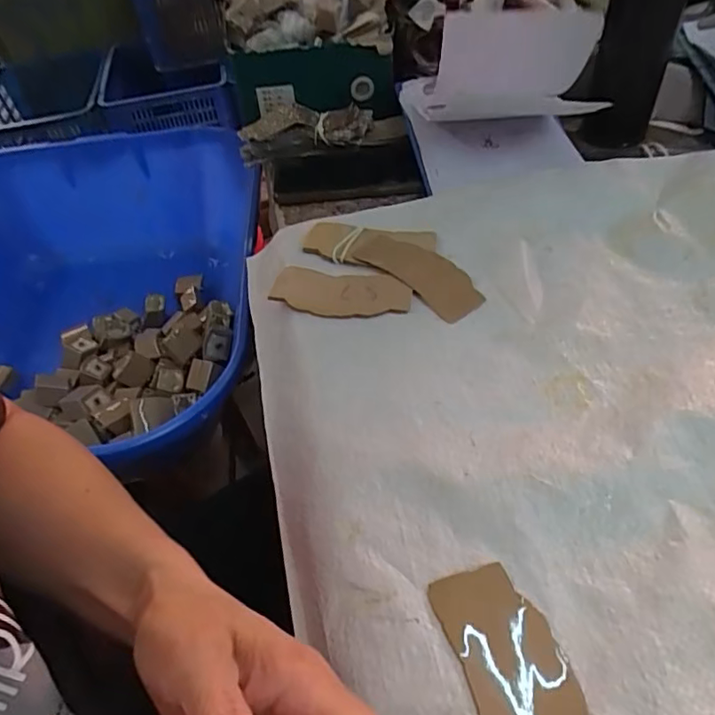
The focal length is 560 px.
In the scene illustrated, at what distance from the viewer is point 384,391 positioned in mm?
374

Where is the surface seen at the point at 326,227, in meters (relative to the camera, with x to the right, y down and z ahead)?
(-0.028, -0.115, 0.491)

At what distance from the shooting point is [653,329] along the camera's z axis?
402mm

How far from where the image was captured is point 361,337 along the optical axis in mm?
412

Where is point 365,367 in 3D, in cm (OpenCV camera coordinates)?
(0.6, 0.7, 39.0)

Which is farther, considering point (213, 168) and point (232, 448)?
point (232, 448)

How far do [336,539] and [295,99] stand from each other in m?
0.476

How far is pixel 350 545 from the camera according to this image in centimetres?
30.4

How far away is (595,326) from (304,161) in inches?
14.05

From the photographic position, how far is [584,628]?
0.879 ft

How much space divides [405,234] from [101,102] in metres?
1.630

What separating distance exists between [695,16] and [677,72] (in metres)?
0.110

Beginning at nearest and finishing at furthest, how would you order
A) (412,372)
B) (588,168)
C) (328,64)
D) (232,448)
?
(412,372) → (588,168) → (328,64) → (232,448)

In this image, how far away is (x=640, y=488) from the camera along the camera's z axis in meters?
0.305

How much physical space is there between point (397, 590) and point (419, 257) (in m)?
0.269

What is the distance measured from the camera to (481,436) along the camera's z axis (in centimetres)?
33.8

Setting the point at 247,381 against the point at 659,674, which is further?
the point at 247,381

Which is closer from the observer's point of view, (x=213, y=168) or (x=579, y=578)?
(x=579, y=578)

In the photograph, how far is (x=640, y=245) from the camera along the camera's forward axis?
45.8cm

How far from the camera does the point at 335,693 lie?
0.188 metres

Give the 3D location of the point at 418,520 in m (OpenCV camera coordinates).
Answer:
(0.034, 0.091, 0.310)

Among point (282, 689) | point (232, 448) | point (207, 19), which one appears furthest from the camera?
point (207, 19)

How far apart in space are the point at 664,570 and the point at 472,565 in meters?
0.096
